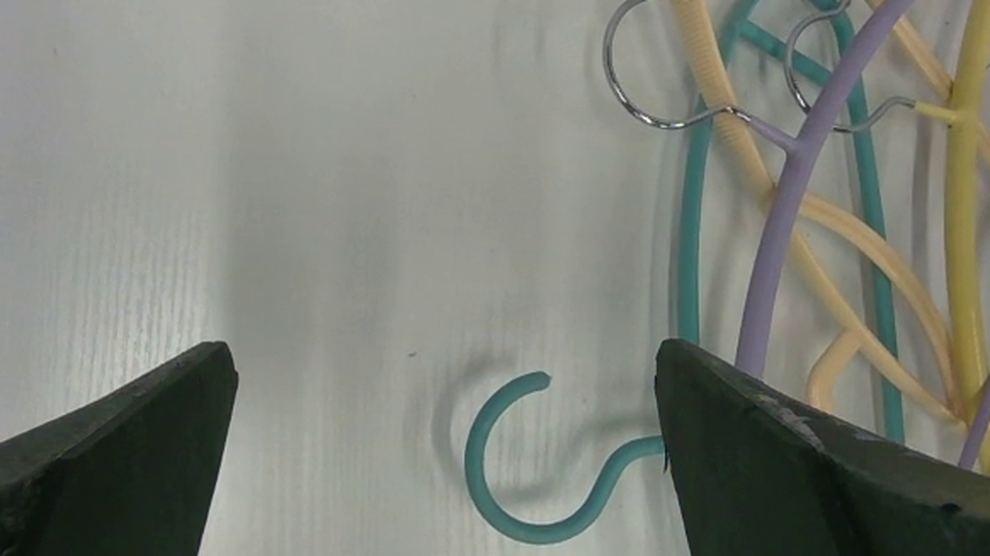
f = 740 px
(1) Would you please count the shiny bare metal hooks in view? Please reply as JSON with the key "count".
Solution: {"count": 2}
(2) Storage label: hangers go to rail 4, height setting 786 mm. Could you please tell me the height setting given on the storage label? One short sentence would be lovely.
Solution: The height setting is 786 mm.
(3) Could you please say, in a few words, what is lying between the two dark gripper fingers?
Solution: A teal curved hook
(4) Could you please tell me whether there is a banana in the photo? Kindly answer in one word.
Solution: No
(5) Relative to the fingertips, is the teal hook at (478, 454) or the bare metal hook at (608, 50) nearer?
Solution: The teal hook.
